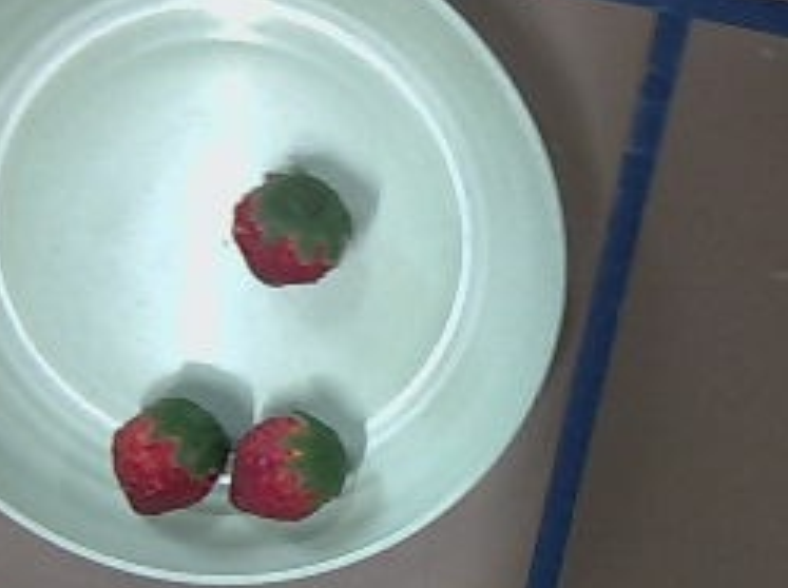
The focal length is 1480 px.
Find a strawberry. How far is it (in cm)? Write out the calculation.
Position in the image: (172, 444)
Edge pixels: (118, 481), (223, 429)
Apparent size = sqrt((223 - 118)^2 + (481 - 429)^2) = 117 px
Physical size: about 3.3 cm
Distance from the camera = focal length * physical size / apparent size = 1480 * 3.3 / 117 = 41.7 cm
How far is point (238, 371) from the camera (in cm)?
44.2
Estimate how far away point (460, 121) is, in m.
0.41
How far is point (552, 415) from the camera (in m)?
0.45
